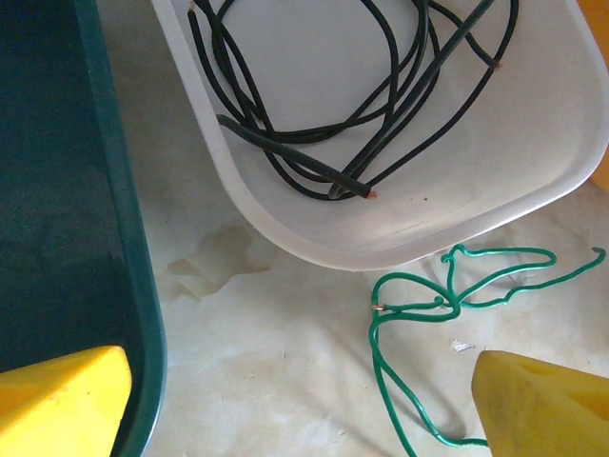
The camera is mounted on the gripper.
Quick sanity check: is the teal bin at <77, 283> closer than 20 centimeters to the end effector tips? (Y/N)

Y

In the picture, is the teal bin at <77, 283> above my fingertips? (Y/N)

Y

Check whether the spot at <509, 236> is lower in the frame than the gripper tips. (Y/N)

N

